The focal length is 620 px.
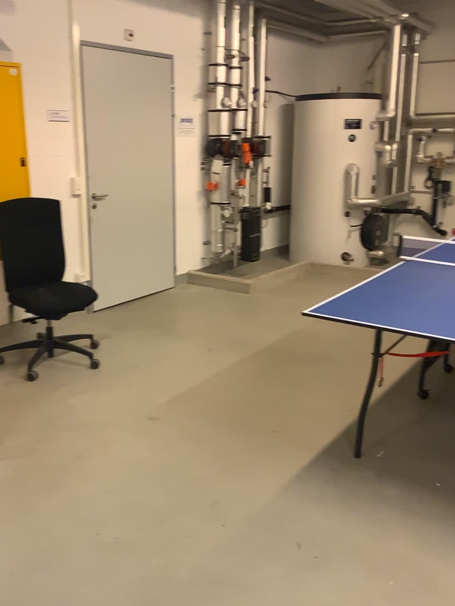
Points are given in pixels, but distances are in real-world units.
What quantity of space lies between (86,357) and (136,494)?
1577mm

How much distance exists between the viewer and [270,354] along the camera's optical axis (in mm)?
4429

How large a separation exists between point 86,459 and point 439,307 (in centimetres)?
180

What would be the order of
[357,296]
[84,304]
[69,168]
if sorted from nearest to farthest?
[357,296], [84,304], [69,168]

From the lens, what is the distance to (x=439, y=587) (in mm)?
2211

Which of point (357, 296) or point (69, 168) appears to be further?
point (69, 168)

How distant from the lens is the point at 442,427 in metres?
3.38

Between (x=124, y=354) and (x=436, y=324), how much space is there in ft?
7.98

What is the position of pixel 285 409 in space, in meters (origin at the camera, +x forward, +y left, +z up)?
(3.57, -0.33, -0.61)

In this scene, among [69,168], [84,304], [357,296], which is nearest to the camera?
[357,296]

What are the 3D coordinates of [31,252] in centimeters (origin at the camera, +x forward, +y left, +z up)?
(420, 134, 35)

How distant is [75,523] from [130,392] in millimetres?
1307

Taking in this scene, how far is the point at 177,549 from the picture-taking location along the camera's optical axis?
2.36 meters

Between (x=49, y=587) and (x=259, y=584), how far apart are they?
72cm

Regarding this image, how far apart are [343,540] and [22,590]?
118cm

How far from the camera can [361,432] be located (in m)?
3.17

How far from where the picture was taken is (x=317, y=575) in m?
2.25

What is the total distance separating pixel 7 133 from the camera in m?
4.04

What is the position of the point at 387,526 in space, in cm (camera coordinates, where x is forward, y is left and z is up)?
(254, -64, -89)

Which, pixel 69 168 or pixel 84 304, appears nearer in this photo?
pixel 84 304

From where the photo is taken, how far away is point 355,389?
3.88 m

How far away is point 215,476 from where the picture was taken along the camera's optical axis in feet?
9.42
